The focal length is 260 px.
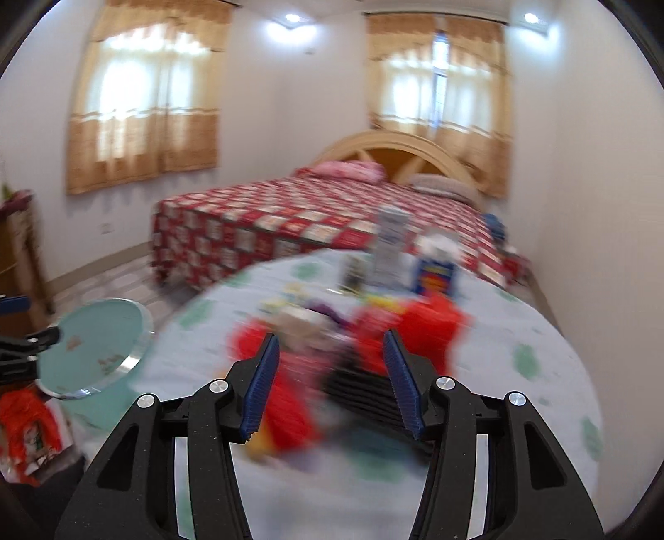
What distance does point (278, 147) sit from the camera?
301.4 cm

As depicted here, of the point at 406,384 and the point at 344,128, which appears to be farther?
the point at 344,128

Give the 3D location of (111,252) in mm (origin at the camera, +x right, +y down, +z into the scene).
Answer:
(-1877, -173, 1628)

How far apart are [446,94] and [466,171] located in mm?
838

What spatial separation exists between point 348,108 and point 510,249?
2241mm

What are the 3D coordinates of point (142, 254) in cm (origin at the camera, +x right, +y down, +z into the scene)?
(-171.0, -17.2, 190.5)

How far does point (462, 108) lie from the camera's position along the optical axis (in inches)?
73.70

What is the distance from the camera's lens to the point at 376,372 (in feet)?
0.558

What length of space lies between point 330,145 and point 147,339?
2.886 metres

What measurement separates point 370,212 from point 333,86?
237.4cm

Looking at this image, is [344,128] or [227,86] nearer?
[227,86]

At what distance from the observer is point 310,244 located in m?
0.724

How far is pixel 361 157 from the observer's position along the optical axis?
2545mm

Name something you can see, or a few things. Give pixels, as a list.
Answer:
- red bag (25, 432)
- bin (96, 345)

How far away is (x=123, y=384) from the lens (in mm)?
204

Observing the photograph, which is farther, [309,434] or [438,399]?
[309,434]

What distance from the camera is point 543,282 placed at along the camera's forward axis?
64.59 inches

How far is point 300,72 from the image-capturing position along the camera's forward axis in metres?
2.497
